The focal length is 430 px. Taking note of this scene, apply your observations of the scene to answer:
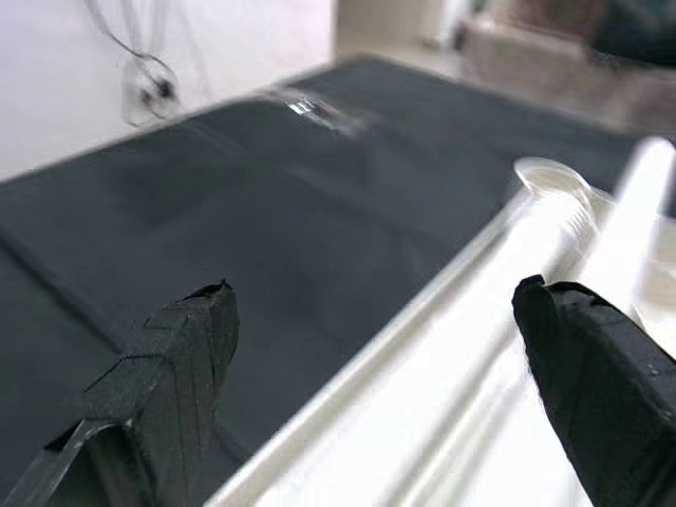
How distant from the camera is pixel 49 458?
5.4 cm

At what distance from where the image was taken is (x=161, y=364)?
0.067 meters

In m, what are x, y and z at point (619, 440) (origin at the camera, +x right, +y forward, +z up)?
(0.044, 0.068, -0.031)

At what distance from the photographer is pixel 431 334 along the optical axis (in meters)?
0.194

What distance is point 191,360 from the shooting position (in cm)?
7.6

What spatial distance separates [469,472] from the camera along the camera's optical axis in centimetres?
14.9

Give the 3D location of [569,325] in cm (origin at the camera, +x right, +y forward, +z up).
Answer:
(4.3, 8.0, -1.4)

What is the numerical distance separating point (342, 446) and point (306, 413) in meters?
0.019

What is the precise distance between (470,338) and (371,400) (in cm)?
5.3

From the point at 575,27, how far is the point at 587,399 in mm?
866

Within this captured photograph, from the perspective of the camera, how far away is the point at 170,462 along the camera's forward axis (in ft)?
0.217

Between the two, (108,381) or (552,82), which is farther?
(552,82)

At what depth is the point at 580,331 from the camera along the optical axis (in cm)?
7.8

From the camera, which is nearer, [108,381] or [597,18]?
[108,381]

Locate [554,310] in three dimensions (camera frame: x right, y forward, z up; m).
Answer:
(0.042, 0.085, -0.012)

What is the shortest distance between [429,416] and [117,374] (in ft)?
0.410

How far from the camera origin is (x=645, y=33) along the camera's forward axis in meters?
0.722

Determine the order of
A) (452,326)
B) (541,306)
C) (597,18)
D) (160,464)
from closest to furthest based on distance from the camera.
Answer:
1. (160,464)
2. (541,306)
3. (452,326)
4. (597,18)

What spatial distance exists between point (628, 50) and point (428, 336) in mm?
797

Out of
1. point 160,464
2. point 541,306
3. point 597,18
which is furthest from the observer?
point 597,18

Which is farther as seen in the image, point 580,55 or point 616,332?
point 580,55

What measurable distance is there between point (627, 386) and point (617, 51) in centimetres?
87.2

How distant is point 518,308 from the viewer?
0.333 feet
